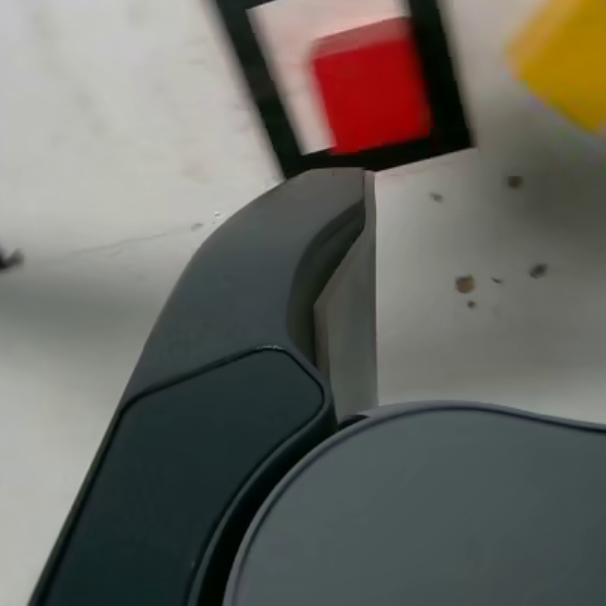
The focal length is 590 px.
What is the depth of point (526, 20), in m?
0.246
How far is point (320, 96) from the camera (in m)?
0.234
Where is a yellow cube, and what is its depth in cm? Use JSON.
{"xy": [587, 50], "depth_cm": 23.4}
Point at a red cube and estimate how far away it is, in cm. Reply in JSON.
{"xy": [370, 88], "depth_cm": 23.1}
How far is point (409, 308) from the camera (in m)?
0.329
